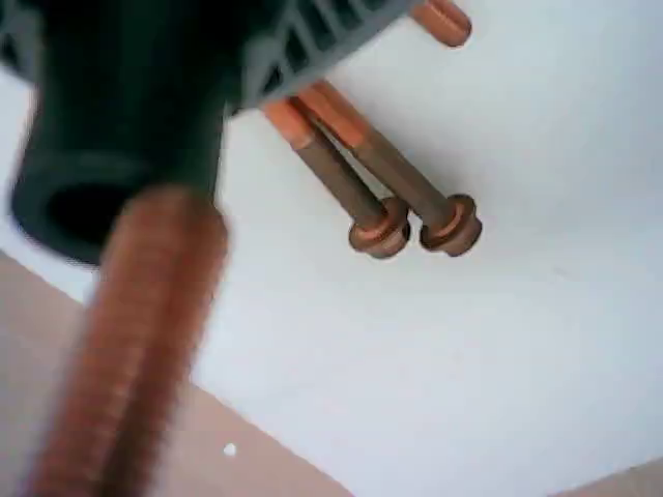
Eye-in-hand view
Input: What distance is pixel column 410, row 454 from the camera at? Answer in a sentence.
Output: From where the picture was taken, pixel column 410, row 454 is about 10 inches away.
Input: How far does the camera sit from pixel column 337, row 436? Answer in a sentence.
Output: From the lens, pixel column 337, row 436 is about 10 inches away.
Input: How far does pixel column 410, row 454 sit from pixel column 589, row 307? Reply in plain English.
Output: Straight-line distance, pixel column 589, row 307 to pixel column 410, row 454: 5 inches.
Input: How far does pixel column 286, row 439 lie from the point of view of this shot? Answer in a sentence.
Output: The estimated depth of pixel column 286, row 439 from the camera is 10 inches.
